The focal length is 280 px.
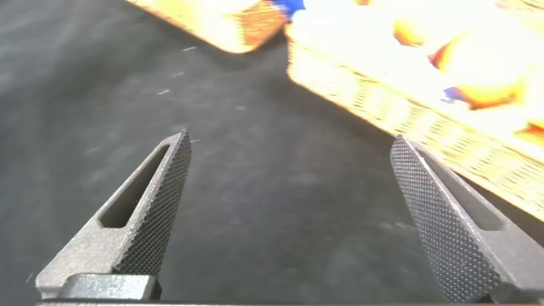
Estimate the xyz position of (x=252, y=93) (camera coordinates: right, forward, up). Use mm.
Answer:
(-23, 357, 80)

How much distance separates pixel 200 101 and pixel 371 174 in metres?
0.228

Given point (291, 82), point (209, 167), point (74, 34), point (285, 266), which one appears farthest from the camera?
point (74, 34)

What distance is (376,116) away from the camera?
0.987 feet

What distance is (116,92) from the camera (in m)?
0.387

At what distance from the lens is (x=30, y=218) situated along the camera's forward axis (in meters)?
0.293

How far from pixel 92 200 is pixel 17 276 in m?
0.091

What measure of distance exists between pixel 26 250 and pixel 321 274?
0.961 ft

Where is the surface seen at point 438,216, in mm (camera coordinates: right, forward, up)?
(60, 98, -21)

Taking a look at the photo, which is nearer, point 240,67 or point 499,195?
point 499,195

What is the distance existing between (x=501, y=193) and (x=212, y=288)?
27.4 centimetres

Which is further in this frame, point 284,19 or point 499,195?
point 284,19

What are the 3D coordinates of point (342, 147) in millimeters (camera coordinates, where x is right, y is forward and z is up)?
(78, 301, 9)

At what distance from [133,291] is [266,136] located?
26.1cm

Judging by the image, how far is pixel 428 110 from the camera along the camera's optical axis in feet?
0.811

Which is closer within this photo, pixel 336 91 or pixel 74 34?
pixel 336 91

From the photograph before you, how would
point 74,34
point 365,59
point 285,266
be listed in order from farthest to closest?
point 74,34, point 365,59, point 285,266

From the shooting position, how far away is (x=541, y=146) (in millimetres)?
228

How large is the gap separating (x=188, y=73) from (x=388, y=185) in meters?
0.300

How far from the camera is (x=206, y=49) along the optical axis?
417 mm

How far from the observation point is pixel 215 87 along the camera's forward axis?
0.371 meters

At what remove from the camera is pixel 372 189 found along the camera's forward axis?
272 millimetres

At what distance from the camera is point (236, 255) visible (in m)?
0.253
